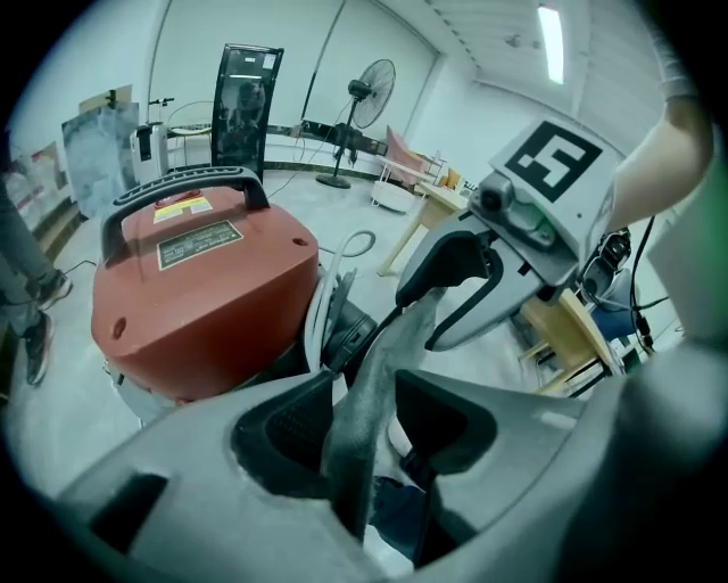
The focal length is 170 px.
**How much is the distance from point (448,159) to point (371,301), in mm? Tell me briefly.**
Around 3876 millimetres.

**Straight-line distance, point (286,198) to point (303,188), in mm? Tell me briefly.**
Around 350 millimetres, point to point.

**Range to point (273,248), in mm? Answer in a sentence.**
It's about 107 millimetres away.

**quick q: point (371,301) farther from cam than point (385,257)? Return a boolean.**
false

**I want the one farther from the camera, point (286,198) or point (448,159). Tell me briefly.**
Point (448,159), I'd say.

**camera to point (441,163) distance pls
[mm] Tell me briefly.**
Maybe 2820 millimetres.

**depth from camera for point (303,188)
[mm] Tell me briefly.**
Roughly 1447 millimetres.

